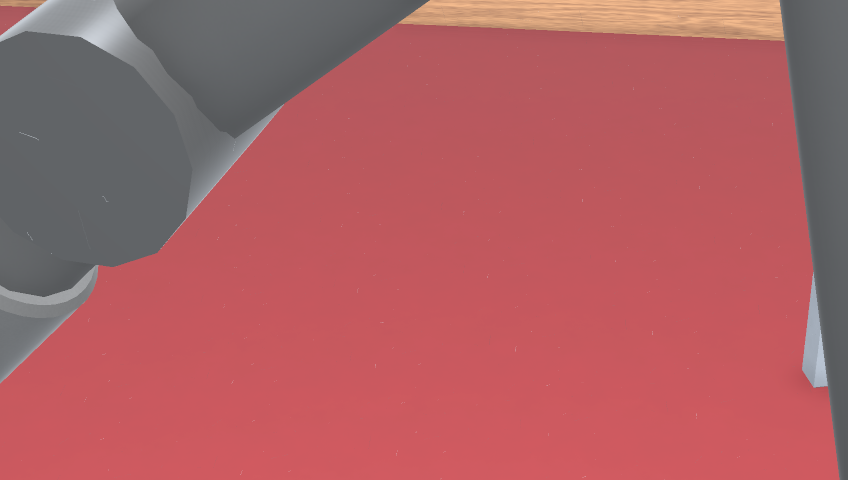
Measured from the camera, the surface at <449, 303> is 2.36 m away.
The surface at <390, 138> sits 2.84 m from the camera.
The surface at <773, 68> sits 3.06 m from the camera.
